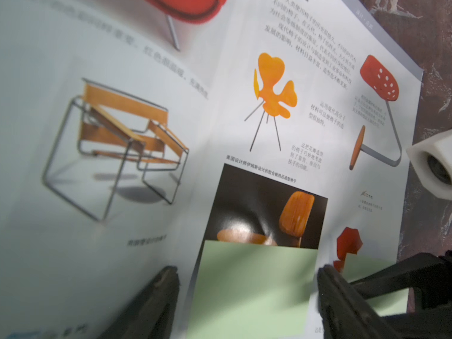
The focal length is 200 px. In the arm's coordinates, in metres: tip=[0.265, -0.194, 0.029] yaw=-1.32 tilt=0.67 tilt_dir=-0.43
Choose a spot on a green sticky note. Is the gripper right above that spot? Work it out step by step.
Green sticky note: at (253, 294)
Going straight down, the gripper lands at: (233, 257)
Gap right in the image ≈ 0.013 m
Gap up in the image ≈ -0.022 m
Image right, in the arm's axes = (cos(yaw), sin(yaw)) = (cos(-1.32), sin(-1.32)) = (0.248, -0.969)
Image up, in the arm's axes = (-sin(yaw), cos(yaw)) = (0.969, 0.248)
Move = gap right * image right + gap up * image up = 0.013 * (0.248, -0.969) + (-0.022) * (0.969, 0.248) = (-0.018, -0.018) m
Target = tip + move = (0.265, -0.194) + (-0.018, -0.018) = (0.247, -0.212) m
Length of the move = sqrt((-0.018)^2 + (-0.018)^2) = 0.025 m
Lined up (within 0.02 m)? 0.025 >= 0.02, so no
